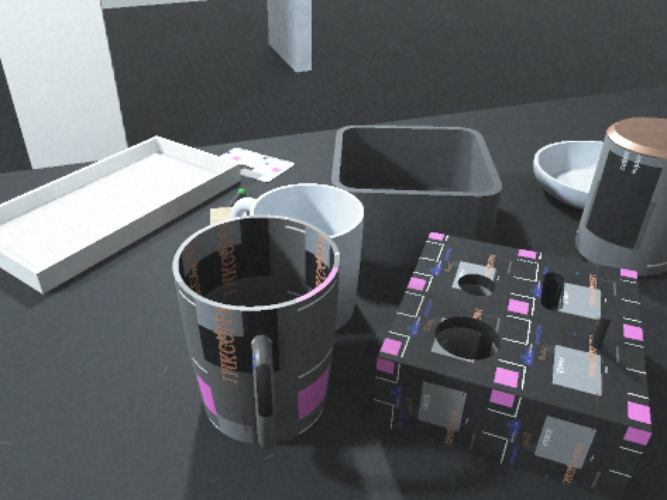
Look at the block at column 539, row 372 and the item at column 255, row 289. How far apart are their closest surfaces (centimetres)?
2.7
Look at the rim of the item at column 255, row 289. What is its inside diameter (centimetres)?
8.6
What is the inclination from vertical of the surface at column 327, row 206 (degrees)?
1
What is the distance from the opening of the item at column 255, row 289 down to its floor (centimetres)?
10.3
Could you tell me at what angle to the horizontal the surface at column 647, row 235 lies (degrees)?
90
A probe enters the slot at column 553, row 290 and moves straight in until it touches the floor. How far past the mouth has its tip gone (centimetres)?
2.1
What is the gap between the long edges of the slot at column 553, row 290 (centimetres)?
1.3
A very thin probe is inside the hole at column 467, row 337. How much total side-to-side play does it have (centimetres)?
3.7
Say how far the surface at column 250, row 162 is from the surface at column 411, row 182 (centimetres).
18.3
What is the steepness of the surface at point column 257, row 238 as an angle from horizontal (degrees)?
89
